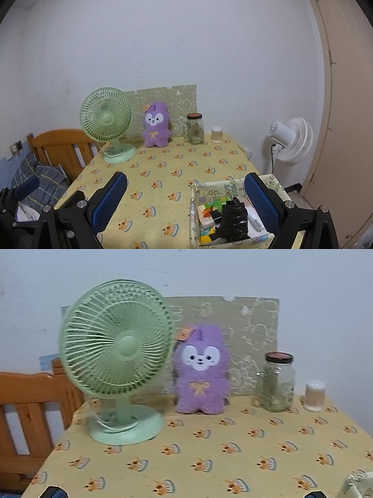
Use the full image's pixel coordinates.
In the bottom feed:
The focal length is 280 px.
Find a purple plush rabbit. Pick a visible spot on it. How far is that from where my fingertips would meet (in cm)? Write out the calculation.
Where the fingertips would meet: at (182, 482), depth ≈ 13.1 cm
Purple plush rabbit: at (202, 376), depth ≈ 66.2 cm
Ahead = object depth - fingertip depth = 66.2 - 13.1 = 53.1 cm
Right of the fingertips ≈ 4.5 cm
Down from the fingertips ≈ -11.3 cm
Total distance = √(ahead² + right² + down²) = √(53.1² + 4.5² + (-11.3)²) = 54.5 cm
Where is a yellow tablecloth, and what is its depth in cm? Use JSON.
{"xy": [180, 478], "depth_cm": 46.1}
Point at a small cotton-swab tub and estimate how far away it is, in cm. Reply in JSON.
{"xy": [315, 395], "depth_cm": 66.9}
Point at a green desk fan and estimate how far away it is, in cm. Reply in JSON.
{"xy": [119, 360], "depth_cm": 46.0}
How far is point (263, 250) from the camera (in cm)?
63.4
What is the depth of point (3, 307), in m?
0.667
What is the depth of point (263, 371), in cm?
68.1
